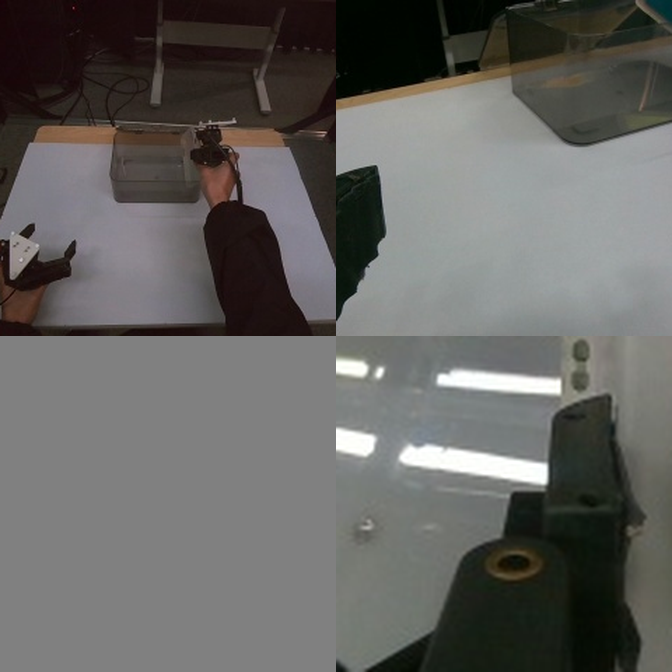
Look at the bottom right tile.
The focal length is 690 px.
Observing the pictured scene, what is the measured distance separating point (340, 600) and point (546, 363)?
10.1cm

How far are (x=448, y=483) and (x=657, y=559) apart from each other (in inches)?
5.71

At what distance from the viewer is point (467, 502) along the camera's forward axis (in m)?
0.224

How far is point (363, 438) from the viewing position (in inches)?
9.46

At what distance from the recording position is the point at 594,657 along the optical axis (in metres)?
0.082

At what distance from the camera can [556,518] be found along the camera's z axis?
79 millimetres

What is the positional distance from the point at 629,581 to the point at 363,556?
0.495 ft

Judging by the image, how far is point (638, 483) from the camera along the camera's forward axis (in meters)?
0.089

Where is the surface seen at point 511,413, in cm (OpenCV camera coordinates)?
(0.3, -3.0, 23.0)

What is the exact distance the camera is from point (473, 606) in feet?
0.223

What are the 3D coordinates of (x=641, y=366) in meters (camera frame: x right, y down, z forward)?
(0.018, -0.018, 0.087)

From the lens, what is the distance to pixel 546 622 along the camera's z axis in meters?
0.065

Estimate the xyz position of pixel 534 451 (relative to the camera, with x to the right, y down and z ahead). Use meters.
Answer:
(0.010, -0.017, 0.224)

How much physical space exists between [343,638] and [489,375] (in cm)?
9.6

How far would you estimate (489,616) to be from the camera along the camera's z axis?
0.218 ft

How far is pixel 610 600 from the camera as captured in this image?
0.080 m
